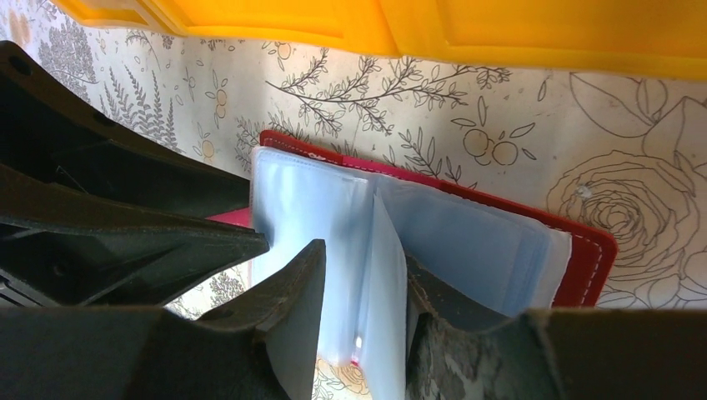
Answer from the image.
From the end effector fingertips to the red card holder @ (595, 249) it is 8.4 cm.
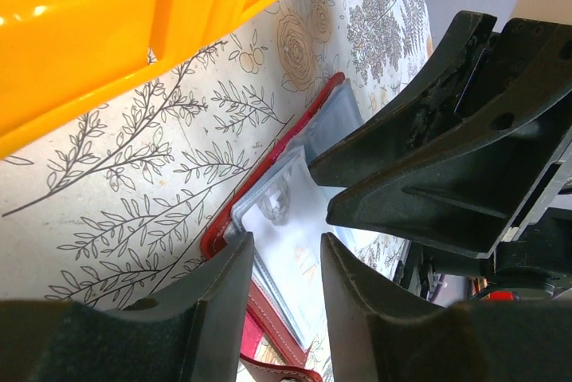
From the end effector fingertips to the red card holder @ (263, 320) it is 4.5 cm.
